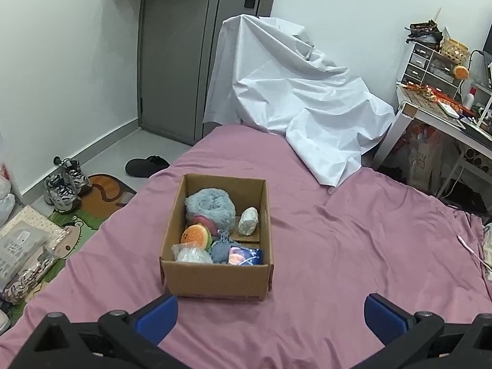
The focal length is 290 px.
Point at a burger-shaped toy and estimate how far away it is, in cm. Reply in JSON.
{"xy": [197, 236], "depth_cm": 46.4}
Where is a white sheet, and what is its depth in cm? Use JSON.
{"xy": [294, 98], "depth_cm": 91.2}
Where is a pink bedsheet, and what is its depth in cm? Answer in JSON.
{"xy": [352, 248], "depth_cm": 55.9}
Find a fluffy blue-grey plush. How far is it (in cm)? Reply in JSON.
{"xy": [210, 206], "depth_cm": 49.5}
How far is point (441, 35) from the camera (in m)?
0.74
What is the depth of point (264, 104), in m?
0.85
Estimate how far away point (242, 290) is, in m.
0.41
